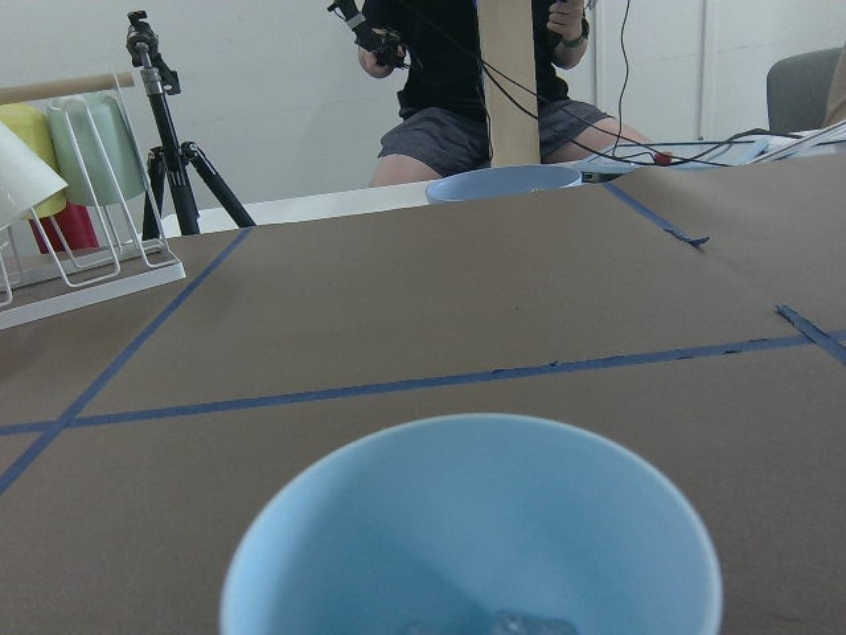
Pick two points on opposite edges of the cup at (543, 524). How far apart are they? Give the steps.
Actual size ≈ 10.4 cm
Edges: (253, 524), (702, 524)
Size in the image = 702 − 253 = 449 px
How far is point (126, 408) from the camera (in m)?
0.34
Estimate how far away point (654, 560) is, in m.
0.14
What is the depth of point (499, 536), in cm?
17.4
